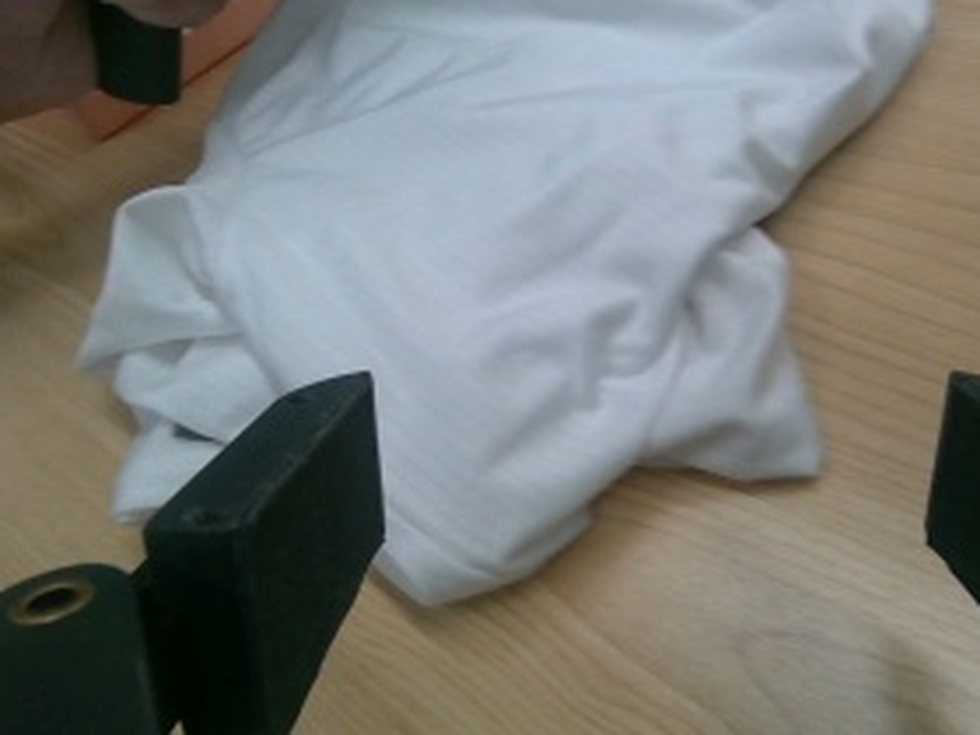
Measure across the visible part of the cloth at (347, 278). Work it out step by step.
Real size ≈ 15.3 cm
Edge pixels: (106, 278), (785, 278)
Apparent size = 785 - 106 = 679 px
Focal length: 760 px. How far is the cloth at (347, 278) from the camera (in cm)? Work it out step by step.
Depth = focal length * real size / apparent size = 760 * 15.3 / 679 = 17.1 cm
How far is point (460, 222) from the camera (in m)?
0.172
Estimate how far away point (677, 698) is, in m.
0.129
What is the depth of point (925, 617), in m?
0.129
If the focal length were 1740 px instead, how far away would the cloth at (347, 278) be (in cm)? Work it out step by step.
Depth = focal length * real size / apparent size = 1740 * 15.3 / 679 = 39.2 cm
